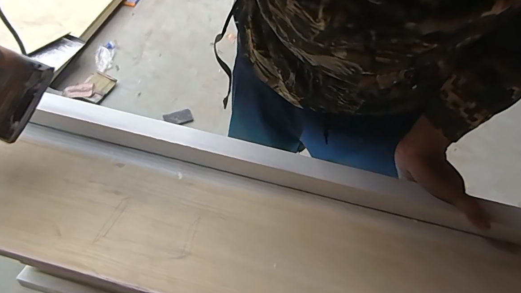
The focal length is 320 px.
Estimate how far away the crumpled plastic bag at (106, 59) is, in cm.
151.9
